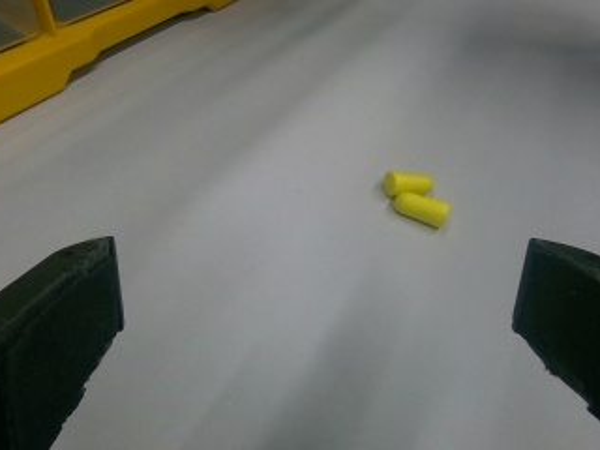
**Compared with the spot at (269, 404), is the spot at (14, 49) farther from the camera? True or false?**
true

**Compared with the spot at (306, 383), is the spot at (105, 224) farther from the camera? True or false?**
true

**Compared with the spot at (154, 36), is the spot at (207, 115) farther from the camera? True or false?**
false

